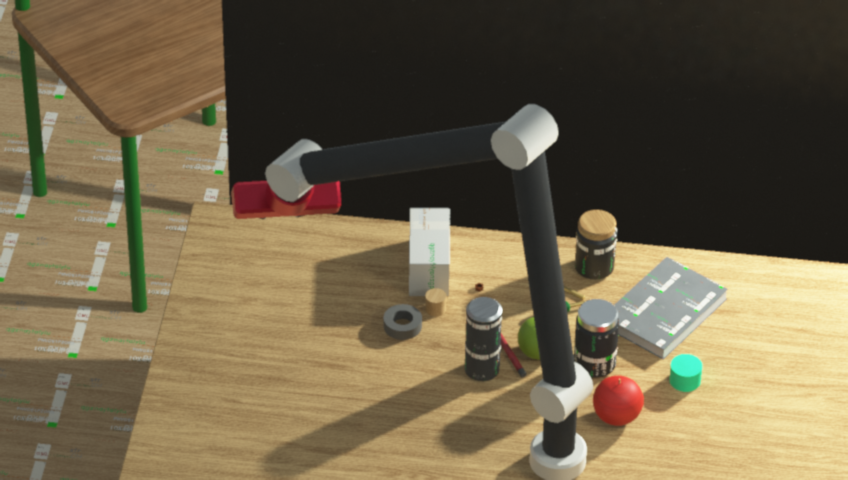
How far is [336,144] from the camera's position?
18.118ft

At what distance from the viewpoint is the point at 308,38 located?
5371mm

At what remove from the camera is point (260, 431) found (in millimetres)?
4822

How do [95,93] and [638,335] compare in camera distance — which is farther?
[95,93]

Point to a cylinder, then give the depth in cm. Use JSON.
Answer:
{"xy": [435, 302], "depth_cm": 498.4}

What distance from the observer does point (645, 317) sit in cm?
497.6

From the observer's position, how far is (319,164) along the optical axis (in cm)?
459.4

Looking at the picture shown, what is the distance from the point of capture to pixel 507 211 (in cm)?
557.6

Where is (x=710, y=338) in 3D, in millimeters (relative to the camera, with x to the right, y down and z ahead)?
(438, 151, 4975)

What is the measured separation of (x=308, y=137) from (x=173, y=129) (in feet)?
3.070

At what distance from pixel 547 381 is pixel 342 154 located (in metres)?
0.440

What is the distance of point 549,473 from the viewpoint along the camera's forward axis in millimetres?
4740

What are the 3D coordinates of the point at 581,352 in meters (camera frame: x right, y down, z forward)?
(0.236, 0.169, 4.879)

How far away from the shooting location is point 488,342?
4.841 meters

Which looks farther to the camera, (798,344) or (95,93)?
(95,93)

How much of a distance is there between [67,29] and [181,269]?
97.4 cm

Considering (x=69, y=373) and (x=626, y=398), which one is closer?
(x=626, y=398)

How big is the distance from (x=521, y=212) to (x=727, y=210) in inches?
43.50
